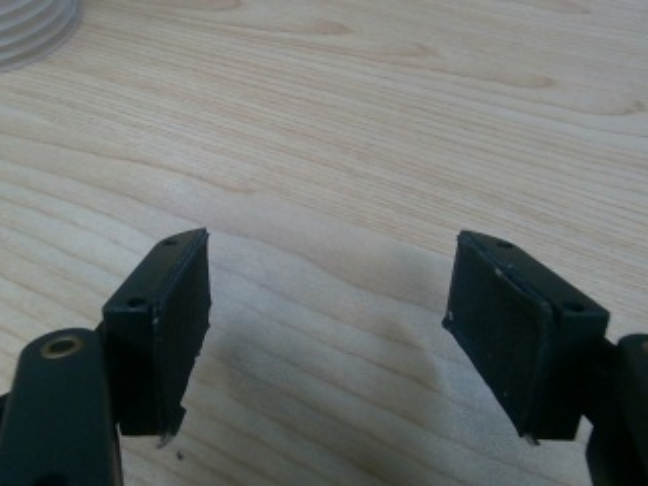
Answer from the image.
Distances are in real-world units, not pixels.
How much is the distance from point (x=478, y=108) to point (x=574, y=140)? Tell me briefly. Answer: I get 3.5 centimeters.
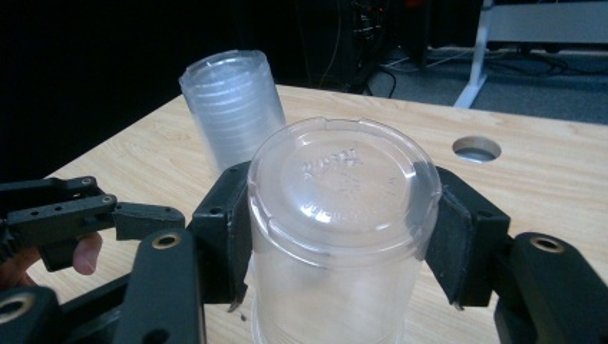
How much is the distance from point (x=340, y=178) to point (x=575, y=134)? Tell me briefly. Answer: I get 39.6 centimeters.
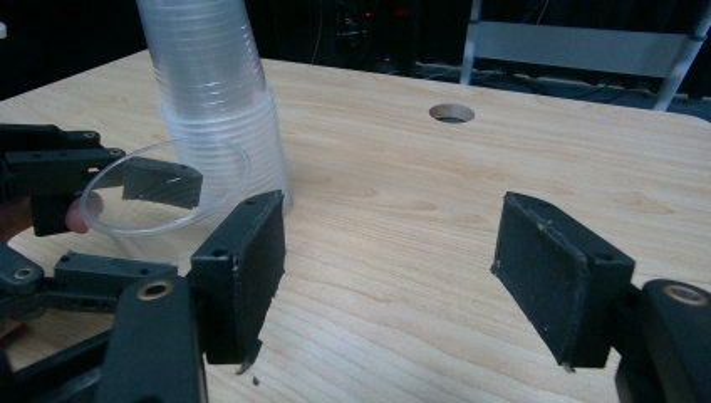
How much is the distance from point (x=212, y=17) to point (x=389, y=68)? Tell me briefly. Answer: I get 202.1 centimeters.
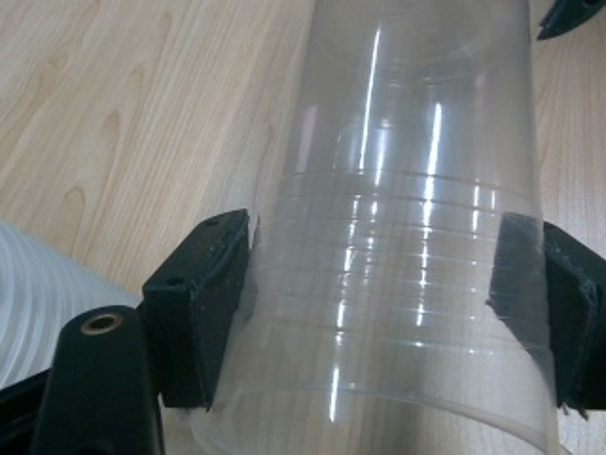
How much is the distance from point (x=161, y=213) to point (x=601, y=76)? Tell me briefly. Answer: I get 23.1 centimeters.
